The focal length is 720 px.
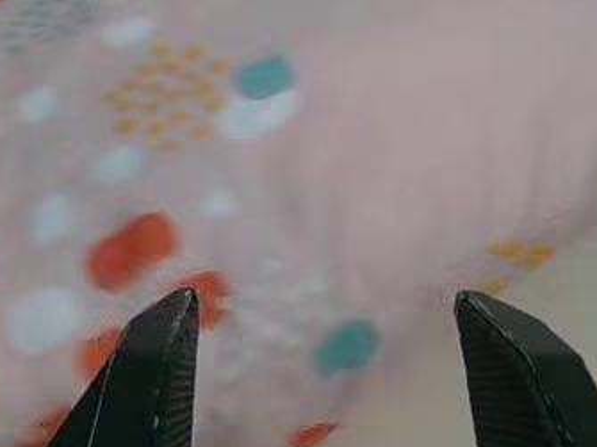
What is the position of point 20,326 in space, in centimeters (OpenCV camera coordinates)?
(-10.4, 3.8, 26.7)

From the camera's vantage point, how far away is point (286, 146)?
292mm

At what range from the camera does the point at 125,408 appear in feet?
0.267

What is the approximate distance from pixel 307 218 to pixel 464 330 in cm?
17.0

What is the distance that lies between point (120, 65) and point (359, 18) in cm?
10.8

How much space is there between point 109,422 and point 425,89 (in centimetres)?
24.9

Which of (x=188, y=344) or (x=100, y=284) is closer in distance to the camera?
(x=188, y=344)

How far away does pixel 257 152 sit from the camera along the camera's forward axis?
11.45 inches

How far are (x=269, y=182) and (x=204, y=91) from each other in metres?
0.053

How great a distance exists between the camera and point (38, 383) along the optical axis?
259mm

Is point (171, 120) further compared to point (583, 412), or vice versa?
point (171, 120)

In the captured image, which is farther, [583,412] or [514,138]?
[514,138]

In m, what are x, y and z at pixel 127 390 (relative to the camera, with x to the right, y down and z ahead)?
(-0.020, 0.019, 0.084)

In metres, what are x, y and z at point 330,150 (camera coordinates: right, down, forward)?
(0.012, -0.029, 0.291)

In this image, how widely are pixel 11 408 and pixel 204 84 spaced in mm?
149

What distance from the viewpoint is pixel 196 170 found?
0.949 ft

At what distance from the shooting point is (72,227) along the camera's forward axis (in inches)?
11.14

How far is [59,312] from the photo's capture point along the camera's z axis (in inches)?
10.56

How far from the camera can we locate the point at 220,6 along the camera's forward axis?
33.6cm

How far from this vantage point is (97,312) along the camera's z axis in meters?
0.268

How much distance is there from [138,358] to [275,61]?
0.239 metres
